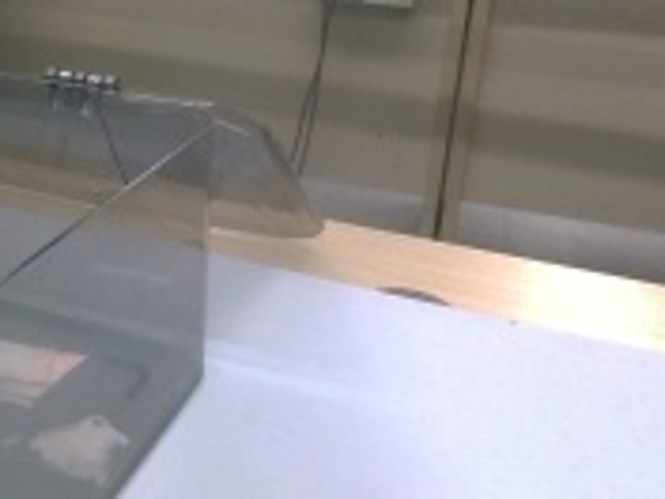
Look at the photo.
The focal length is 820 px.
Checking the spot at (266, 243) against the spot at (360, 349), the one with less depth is the spot at (360, 349).
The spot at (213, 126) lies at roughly 25.9cm from the camera.
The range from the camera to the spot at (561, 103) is 142.7cm.
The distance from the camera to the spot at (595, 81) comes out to 139.7cm.
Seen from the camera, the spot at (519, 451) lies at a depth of 28.1cm.
